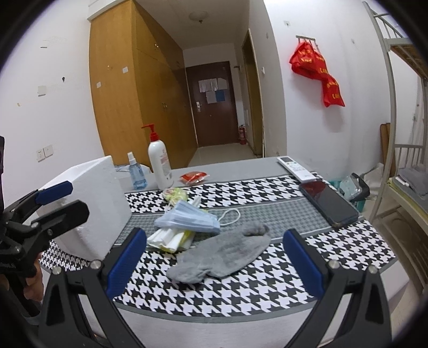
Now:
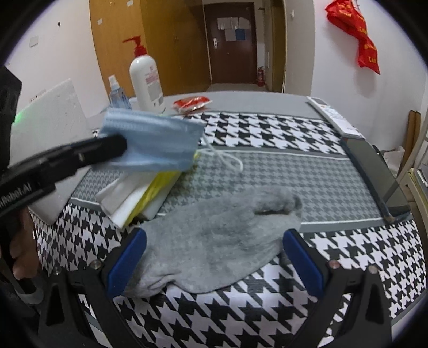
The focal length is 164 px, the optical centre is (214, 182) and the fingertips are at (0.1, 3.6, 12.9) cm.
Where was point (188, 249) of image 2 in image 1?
[213, 259]
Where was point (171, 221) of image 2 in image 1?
[201, 247]
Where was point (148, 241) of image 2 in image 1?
[190, 258]
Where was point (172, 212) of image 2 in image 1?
[201, 243]
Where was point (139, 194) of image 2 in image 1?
[179, 237]
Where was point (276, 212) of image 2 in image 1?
[255, 234]
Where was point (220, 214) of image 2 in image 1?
[227, 239]
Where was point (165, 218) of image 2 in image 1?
[197, 247]
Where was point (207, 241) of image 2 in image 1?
[222, 253]
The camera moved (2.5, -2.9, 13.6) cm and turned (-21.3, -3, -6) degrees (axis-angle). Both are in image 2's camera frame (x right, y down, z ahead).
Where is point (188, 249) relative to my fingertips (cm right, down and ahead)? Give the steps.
Match in image 1: (213, 259)
Lens distortion: too large to triangulate
Depth by eye ≈ 12.5 cm
Right of the camera ≈ -2.1 cm
Down from the camera ≈ 5.5 cm
Offset = (right, down, depth) - fingertips = (-2.1, 5.5, 12.5) - (0.1, 3.6, 12.9) = (-2.2, 1.9, -0.4) cm
Between the fingers? maybe
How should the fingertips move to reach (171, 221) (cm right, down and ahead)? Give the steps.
Match in image 1: (201, 247)
Lens distortion: too large to triangulate
Depth by eye ≈ 14.0 cm
Right of the camera ≈ -3.8 cm
Down from the camera ≈ 3.5 cm
Offset = (right, down, depth) - fingertips = (-3.8, 3.5, 14.0) - (0.1, 3.6, 12.9) = (-3.9, -0.1, 1.1) cm
Between the fingers? maybe
